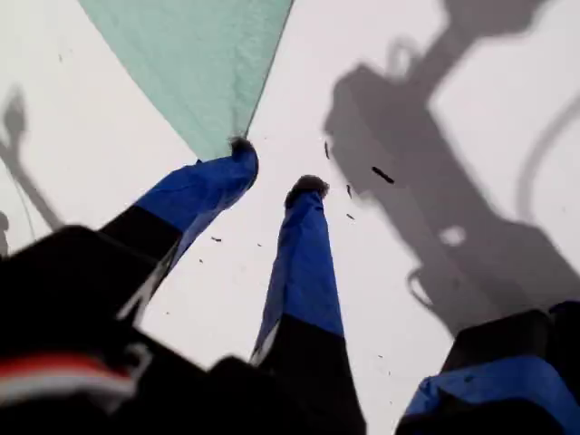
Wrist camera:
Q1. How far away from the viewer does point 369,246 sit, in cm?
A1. 26.3 centimeters

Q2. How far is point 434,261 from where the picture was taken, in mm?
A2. 241 millimeters

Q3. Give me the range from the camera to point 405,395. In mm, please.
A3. 277 millimeters

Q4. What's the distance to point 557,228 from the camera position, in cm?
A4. 20.2 centimeters

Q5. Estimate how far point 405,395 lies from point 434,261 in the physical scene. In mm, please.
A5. 94 millimeters

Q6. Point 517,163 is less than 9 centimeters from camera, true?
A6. no

